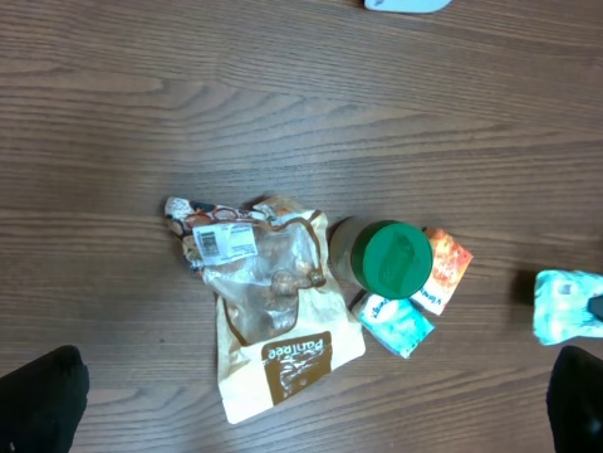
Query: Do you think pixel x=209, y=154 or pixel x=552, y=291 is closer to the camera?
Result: pixel x=209, y=154
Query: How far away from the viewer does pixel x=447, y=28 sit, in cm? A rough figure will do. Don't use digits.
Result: forty-three centimetres
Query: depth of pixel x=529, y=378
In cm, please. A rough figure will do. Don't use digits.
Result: fifty centimetres
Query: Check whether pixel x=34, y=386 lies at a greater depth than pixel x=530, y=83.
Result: no
